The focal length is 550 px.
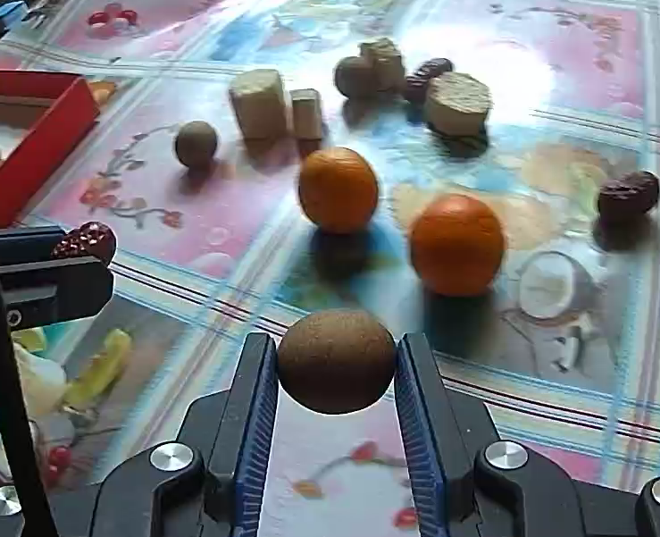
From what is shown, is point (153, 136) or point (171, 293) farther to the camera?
point (153, 136)

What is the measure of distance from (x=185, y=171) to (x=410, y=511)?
193 mm

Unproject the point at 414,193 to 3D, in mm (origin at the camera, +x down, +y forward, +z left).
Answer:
(-32, 231, -36)

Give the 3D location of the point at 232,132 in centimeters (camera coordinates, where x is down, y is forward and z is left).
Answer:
(-7.1, 28.1, 5.1)

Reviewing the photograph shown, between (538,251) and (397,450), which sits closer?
(397,450)

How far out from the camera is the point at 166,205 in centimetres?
25.4

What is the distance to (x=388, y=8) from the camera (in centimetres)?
33.8

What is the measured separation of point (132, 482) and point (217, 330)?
0.130 meters

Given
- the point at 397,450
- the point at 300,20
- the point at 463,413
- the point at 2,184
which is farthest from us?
the point at 300,20

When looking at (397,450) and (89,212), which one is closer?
(397,450)

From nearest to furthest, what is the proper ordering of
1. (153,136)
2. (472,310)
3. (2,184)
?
(472,310)
(2,184)
(153,136)

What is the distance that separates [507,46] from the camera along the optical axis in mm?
288

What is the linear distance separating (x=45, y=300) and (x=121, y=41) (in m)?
0.318

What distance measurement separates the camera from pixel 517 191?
22.2cm

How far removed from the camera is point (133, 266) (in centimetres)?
23.3

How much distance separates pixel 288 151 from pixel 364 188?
7.2 centimetres

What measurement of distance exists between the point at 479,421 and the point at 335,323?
4.0 centimetres

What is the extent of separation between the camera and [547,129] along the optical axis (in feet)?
0.794

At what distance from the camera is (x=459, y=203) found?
183 mm

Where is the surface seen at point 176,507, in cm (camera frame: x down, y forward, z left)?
(3.6, 7.5, 2.3)

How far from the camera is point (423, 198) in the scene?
0.751 ft

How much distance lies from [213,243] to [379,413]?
0.105 meters

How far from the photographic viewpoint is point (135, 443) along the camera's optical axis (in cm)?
17.9
